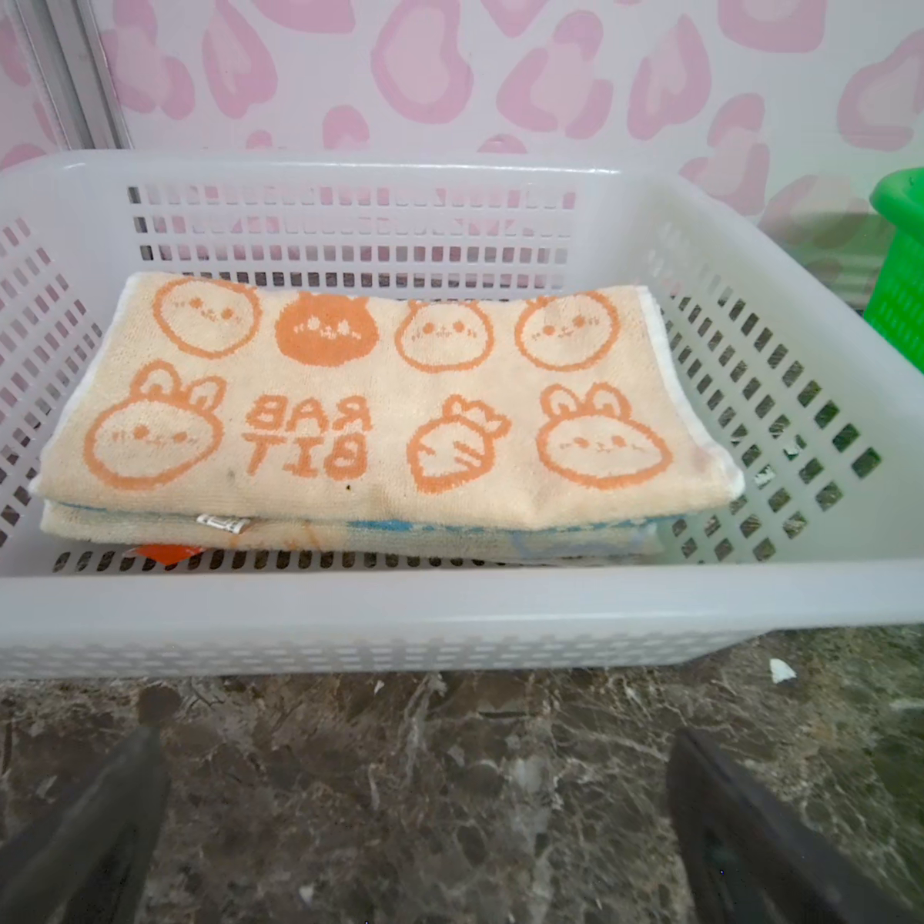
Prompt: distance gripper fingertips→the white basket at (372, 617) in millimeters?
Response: It measures 25 millimetres.

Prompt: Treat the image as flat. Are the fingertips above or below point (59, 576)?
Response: In the image, the fingertips are below point (59, 576).

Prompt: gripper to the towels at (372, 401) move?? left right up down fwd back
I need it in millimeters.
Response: Move 15 millimetres to the left, 8 millimetres up and 153 millimetres forward.

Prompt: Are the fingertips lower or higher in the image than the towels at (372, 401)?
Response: The fingertips are lower in the image.

